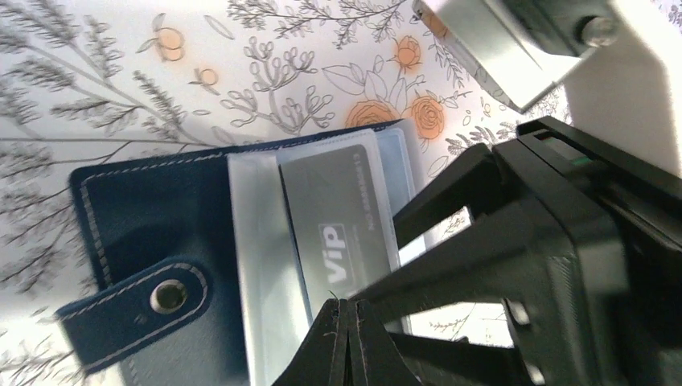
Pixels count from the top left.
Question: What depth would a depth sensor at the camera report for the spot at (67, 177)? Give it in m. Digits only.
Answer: 0.125

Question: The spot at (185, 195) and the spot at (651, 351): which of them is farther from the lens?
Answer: spot at (185, 195)

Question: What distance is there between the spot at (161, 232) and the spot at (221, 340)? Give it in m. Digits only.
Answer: 0.051

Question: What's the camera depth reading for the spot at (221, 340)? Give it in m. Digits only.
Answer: 0.144

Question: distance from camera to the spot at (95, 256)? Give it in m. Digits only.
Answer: 0.129

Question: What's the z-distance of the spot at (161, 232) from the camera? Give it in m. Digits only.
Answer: 0.138

